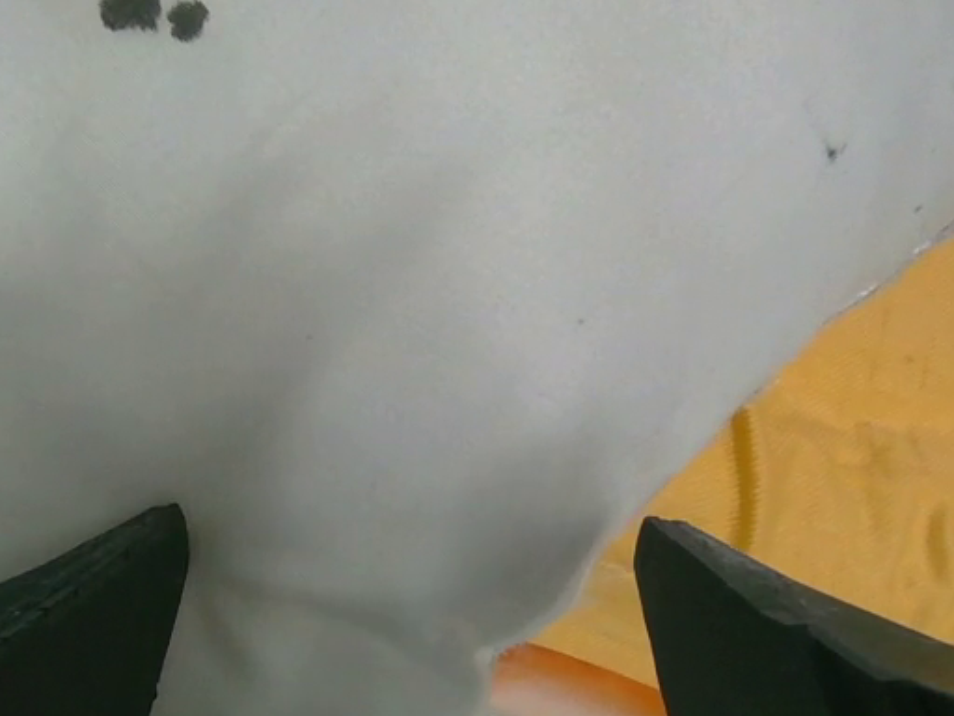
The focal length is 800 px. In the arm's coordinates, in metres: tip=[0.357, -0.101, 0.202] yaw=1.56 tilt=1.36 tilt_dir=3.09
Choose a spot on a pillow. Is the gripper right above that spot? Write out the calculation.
Pillow: at (336, 299)
Going straight down, the gripper lands at: (409, 538)
Error right in the picture ≈ -0.018 m
Error up in the picture ≈ 0.027 m
Picture right, in the arm's axes = (cos(yaw), sin(yaw)) = (cos(1.56), sin(1.56)) = (0.011, 1.000)
Picture up, in the arm's axes = (-sin(yaw), cos(yaw)) = (-1.000, 0.011)
Move = error right · picture right + error up · picture up = -0.018 · (0.011, 1.000) + 0.027 · (-1.000, 0.011) = (-0.027, -0.018) m
Target = tip + move = (0.357, -0.101) + (-0.027, -0.018) = (0.330, -0.119) m
Length of the move = √((-0.027)² + (-0.018)²) = 0.032 m
Lined up (within 0.02 m)? 0.032 ≥ 0.02, so no
